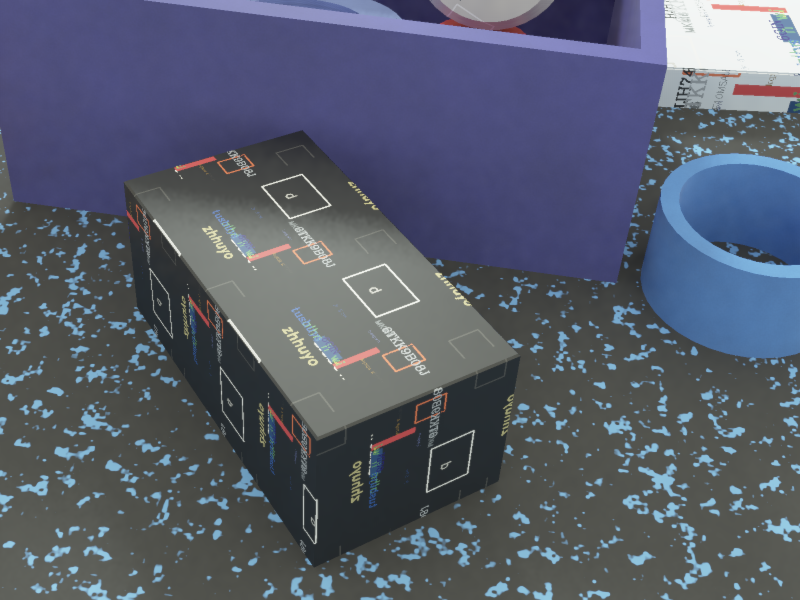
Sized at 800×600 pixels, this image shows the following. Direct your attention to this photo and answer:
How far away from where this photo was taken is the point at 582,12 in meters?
0.703

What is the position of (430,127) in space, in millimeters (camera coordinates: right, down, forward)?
(14, -77, 545)

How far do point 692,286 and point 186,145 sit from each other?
9.49 inches

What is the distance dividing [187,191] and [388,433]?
0.146 meters

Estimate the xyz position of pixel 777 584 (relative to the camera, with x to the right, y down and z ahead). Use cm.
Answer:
(14.3, 10.8, 46.1)

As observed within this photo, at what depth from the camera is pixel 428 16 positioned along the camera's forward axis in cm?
71.9

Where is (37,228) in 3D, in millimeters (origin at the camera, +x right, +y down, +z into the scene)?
(-176, -35, 592)

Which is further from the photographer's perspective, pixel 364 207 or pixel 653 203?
pixel 653 203

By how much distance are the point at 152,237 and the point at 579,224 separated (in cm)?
19.8

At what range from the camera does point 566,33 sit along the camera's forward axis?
714 millimetres

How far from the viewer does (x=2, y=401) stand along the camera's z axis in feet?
1.661

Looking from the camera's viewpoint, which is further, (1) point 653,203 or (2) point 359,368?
(1) point 653,203

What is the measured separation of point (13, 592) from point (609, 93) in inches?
12.22

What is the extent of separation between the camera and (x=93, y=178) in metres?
0.591

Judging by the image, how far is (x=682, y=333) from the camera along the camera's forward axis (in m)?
0.562

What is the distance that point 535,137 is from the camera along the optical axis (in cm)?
54.0

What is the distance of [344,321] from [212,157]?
4.59 inches

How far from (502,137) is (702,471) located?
0.168m

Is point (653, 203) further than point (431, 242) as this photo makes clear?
Yes

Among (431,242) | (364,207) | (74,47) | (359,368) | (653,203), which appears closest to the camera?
(359,368)

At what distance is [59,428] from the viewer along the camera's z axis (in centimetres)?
49.7

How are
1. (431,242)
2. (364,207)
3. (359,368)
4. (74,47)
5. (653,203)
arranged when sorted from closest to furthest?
1. (359,368)
2. (364,207)
3. (74,47)
4. (431,242)
5. (653,203)

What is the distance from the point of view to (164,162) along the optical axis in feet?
1.897
